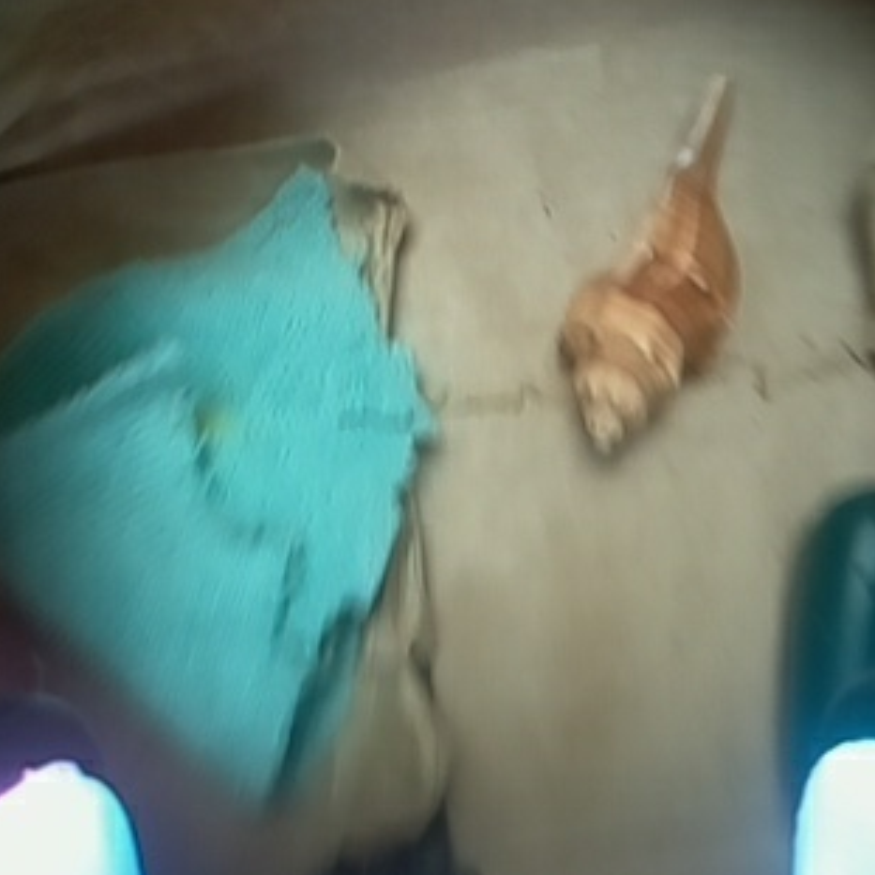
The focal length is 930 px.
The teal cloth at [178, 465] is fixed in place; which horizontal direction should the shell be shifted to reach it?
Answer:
left
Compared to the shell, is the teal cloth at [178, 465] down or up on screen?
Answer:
down
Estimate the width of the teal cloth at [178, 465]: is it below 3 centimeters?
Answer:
no
